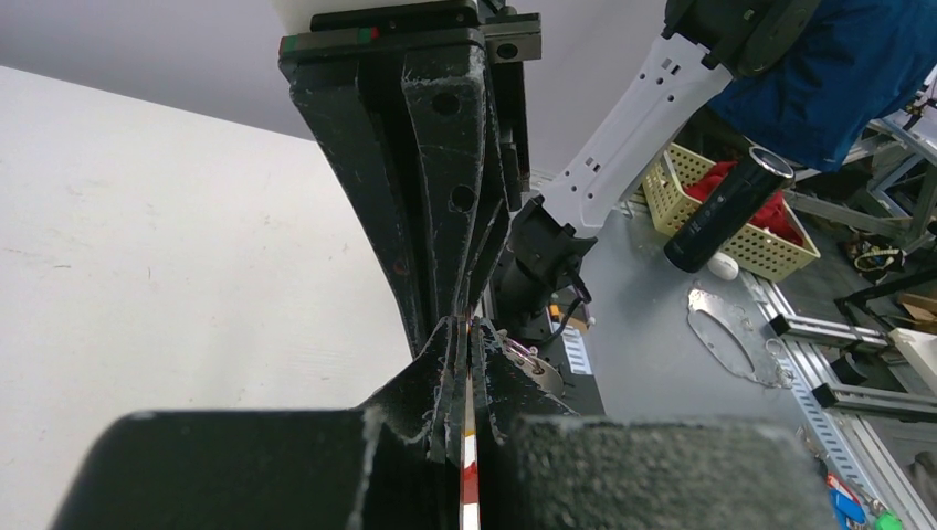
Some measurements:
Input: If the robot turned its wrist camera as little as possible so that the black torch just slipped out of view, would it turn left or right?
(A) right
(B) left
Output: (B) left
Input: If the robot grabbed at the view's centre and missed the yellow basket at (769, 256), on which side of the yellow basket at (769, 256) did that attempt land, left or right?
(A) right
(B) left
Output: (B) left
Input: Taking x to grow rightward, would the offset dx = x_centre - x_object for the black torch be negative or positive?
(A) positive
(B) negative
Output: (B) negative
